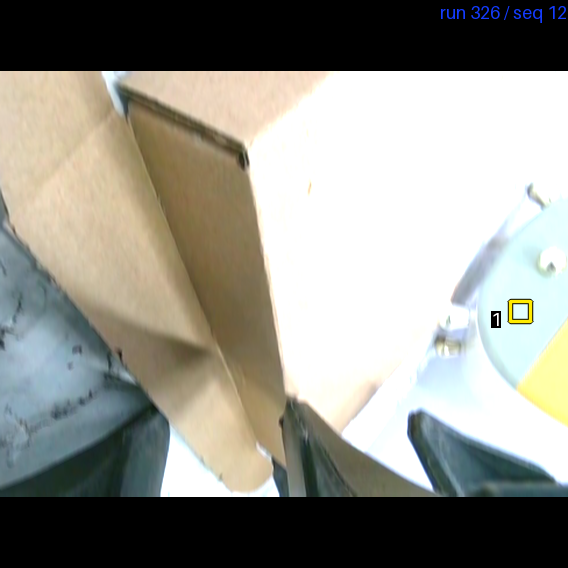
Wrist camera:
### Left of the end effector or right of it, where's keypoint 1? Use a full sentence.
Relative to the gripper, keypoint 1 is on the right.

